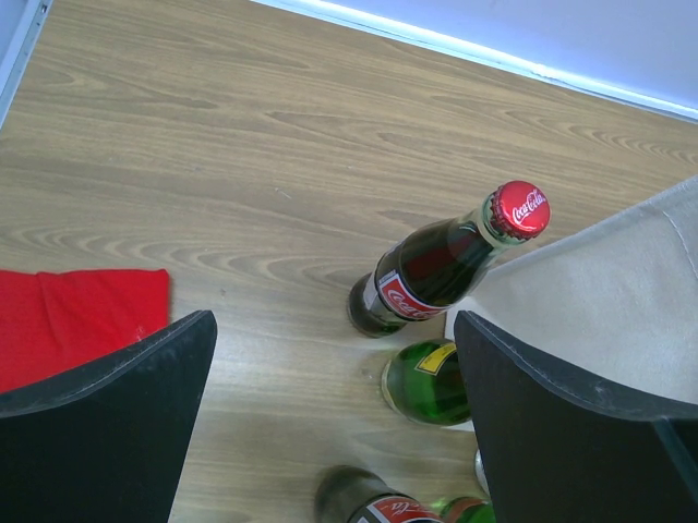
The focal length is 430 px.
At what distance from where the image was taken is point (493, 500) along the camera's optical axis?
0.112 m

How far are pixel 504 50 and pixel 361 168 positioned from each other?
0.279 m

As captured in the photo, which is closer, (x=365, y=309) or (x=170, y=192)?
(x=365, y=309)

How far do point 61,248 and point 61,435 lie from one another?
1.186 ft

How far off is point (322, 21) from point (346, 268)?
305mm

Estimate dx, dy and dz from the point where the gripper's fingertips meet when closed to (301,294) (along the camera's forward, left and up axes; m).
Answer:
(0.255, 0.041, -0.008)

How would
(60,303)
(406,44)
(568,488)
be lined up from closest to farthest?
(568,488)
(60,303)
(406,44)

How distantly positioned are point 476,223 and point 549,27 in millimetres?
449

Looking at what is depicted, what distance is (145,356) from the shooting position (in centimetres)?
10.0

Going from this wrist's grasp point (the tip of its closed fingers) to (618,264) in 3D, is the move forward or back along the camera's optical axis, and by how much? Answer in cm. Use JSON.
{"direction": "forward", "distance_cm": 10.8}

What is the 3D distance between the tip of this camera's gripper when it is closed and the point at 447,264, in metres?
0.111

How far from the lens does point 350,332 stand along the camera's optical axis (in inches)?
15.96

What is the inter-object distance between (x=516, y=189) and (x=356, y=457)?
0.283 metres

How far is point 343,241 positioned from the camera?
0.430 m

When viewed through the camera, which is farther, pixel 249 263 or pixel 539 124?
pixel 539 124

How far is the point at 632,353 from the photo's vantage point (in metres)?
0.253

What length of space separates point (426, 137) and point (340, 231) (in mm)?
159

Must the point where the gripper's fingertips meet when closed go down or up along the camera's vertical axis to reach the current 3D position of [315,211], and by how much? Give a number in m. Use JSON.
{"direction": "up", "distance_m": 0.074}

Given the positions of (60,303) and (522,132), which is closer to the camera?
(60,303)

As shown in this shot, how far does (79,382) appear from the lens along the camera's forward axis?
0.084 metres

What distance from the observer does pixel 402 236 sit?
1.468 ft

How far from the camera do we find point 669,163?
57.1cm

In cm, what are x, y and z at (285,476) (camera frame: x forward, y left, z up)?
(35.8, 5.6, -17.7)

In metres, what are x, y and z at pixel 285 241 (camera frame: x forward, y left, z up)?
(0.415, 0.065, 0.025)

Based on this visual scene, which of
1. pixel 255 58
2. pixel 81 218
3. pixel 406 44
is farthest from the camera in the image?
pixel 406 44

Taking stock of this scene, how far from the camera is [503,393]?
104 millimetres

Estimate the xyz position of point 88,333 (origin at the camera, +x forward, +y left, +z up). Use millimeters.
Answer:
(340, 211, -54)
